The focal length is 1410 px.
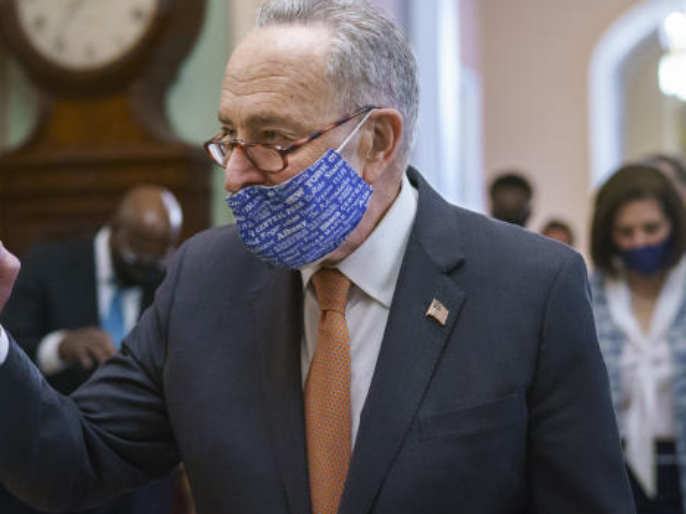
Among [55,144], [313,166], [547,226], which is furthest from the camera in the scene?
[547,226]

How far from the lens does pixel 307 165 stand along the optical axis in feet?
5.63

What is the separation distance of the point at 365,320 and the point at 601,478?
0.36 meters

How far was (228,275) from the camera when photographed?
75.1 inches

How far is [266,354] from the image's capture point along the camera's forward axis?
179 cm

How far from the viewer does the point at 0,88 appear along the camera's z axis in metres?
5.29

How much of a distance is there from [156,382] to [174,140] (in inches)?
123

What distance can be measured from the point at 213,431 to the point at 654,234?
2038mm

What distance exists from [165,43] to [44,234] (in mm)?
828

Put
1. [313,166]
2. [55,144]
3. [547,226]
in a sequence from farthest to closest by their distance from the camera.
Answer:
1. [547,226]
2. [55,144]
3. [313,166]

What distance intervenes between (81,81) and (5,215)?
58cm

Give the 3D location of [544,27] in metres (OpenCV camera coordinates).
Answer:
(1.86, -2.13, 13.18)

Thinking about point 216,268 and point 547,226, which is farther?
point 547,226

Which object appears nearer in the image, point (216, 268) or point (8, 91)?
point (216, 268)

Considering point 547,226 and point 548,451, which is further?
point 547,226

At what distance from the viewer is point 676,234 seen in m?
3.59

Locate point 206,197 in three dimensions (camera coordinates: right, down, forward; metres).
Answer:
(-0.49, -0.21, 5.01)

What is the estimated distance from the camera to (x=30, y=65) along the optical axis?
5.08 meters

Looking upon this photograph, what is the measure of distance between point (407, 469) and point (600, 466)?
241 millimetres

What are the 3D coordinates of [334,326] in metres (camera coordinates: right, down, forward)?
(-0.01, 0.09, 1.79)

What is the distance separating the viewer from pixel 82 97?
16.6 ft

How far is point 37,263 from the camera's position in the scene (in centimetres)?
411

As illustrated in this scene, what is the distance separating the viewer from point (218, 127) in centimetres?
500
